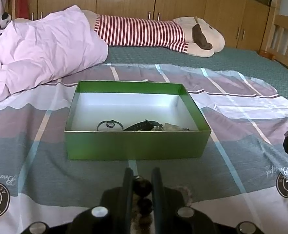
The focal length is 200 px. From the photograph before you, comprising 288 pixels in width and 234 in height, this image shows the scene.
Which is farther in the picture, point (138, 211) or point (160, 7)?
point (160, 7)

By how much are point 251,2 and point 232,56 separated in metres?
0.637

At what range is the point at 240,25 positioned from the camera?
139.9 centimetres

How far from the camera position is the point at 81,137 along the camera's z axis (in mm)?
336

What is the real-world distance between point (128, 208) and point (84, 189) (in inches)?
10.58

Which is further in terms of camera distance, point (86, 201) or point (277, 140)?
point (277, 140)

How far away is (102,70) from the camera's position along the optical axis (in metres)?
0.744

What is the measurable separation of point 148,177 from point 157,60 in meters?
0.681

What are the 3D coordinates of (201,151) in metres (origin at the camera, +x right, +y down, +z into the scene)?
(0.122, 0.072, 0.405)

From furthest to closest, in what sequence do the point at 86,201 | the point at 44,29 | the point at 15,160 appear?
1. the point at 44,29
2. the point at 15,160
3. the point at 86,201

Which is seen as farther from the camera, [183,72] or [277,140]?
[183,72]

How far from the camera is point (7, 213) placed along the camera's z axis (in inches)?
9.54

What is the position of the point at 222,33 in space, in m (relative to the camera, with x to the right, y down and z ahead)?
(0.622, -0.664, 1.416)

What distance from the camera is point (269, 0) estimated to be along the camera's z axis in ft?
4.355

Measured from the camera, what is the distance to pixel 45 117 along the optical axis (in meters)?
0.466

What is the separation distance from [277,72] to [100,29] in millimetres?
1157

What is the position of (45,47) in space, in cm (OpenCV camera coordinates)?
(-32.6, -23.5, 58.6)

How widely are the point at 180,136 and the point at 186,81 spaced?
0.421m

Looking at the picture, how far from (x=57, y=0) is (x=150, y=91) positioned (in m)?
0.994

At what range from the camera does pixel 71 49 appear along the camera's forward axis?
25.49 inches

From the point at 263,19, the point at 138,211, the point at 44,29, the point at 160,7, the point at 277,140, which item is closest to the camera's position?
the point at 138,211

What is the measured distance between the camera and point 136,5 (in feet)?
3.844

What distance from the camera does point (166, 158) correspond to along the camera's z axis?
15.73 inches
